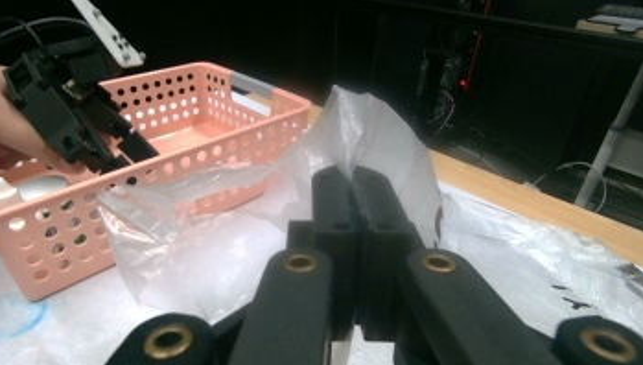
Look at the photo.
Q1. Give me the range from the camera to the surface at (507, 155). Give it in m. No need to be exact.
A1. 1.8 meters.

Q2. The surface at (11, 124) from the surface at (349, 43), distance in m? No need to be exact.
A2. 1.3 meters.

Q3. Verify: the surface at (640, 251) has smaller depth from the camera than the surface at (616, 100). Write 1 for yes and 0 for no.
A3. 1

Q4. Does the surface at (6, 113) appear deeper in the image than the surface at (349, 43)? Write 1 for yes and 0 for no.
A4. 0

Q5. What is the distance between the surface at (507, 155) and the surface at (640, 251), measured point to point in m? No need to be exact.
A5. 1.6 meters.

